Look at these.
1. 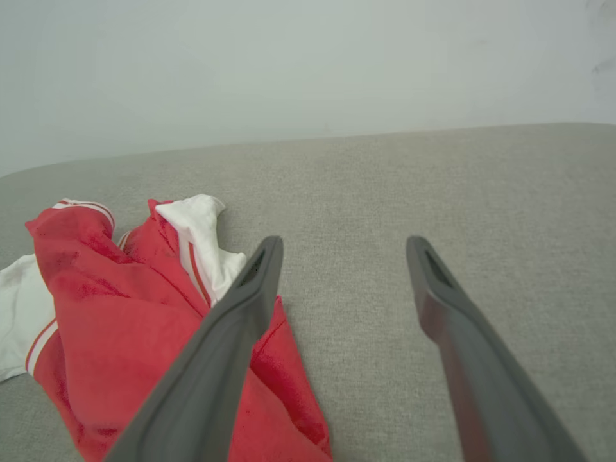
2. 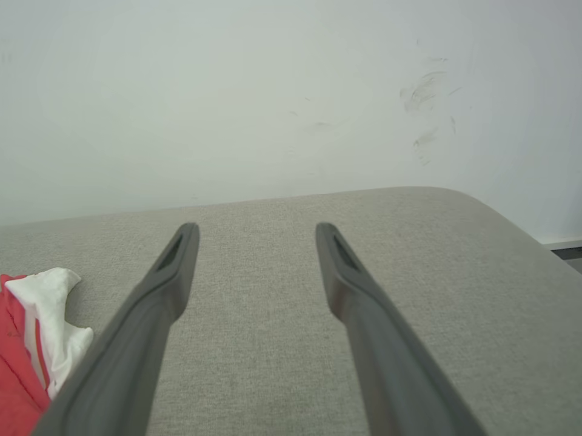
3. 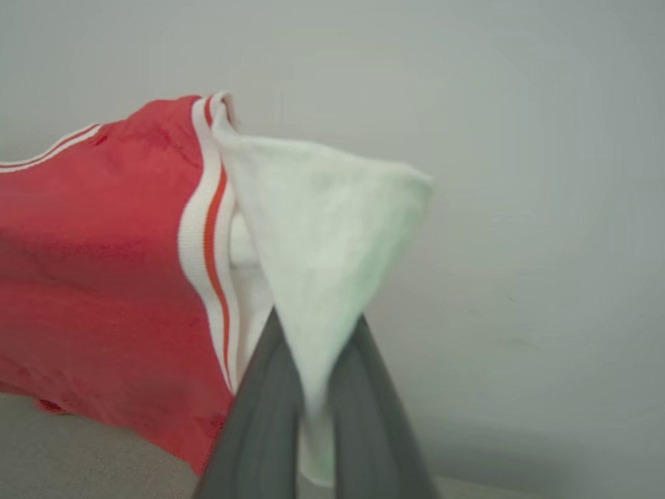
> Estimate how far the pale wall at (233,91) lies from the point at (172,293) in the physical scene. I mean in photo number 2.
Estimated: 510 mm.
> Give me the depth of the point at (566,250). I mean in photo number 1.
About 228 mm from the camera.
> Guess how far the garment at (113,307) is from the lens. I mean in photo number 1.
It's roughly 224 mm from the lens.
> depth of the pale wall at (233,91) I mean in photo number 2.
Somewhere near 518 mm.
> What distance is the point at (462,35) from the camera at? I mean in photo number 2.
Approximately 522 mm.
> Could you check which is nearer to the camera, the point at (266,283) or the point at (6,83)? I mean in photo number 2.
The point at (266,283), by the look of it.
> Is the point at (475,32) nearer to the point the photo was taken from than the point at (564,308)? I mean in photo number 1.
no
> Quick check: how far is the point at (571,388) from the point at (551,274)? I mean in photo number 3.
Straight line: 158 mm.
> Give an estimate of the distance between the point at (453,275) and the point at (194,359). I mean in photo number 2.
That's roughly 253 mm.
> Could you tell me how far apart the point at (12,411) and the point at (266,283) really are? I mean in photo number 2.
Somewhere around 206 mm.
